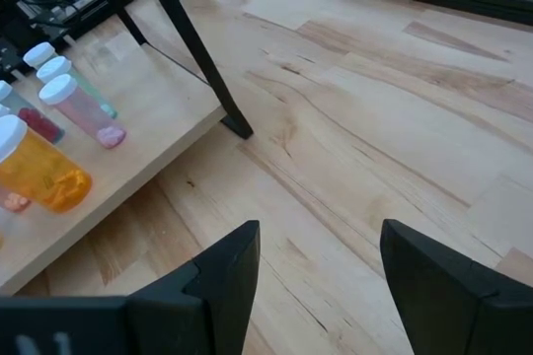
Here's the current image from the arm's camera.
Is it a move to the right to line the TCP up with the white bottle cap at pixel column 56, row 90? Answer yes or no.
No
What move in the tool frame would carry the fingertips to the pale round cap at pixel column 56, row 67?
Left by 19.9cm / up by 4.9cm / forward by 17.7cm
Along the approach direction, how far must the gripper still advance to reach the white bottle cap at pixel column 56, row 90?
14.7cm
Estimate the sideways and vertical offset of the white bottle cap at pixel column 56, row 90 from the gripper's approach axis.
Left by 18.3cm / up by 3.4cm
